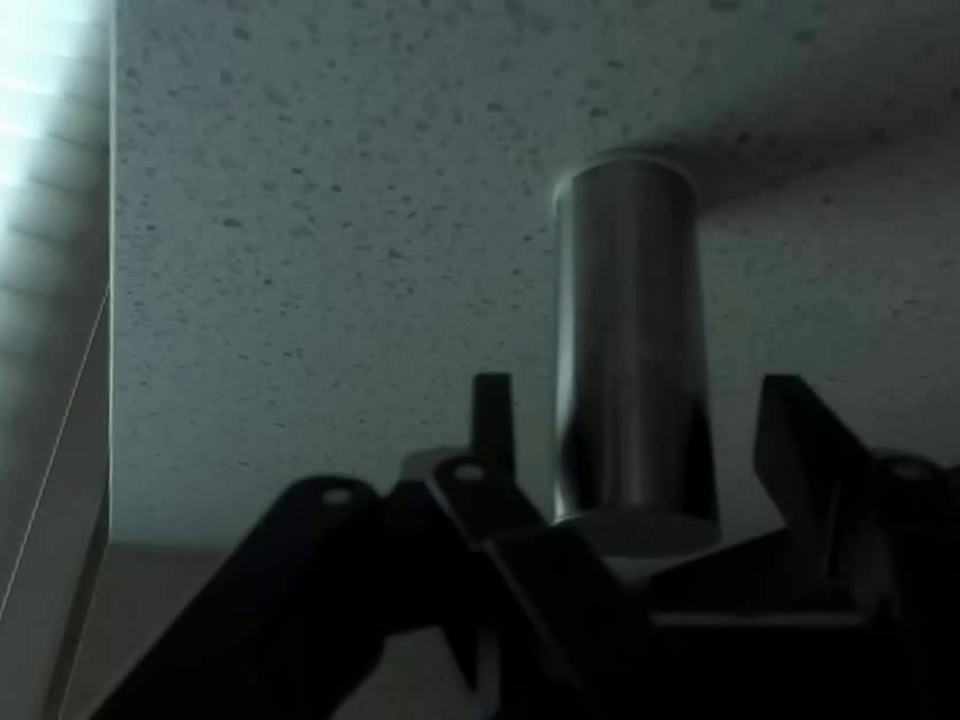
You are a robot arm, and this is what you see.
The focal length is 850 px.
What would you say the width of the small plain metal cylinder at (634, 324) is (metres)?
0.029 metres.
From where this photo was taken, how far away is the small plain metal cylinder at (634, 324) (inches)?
6.5 inches.
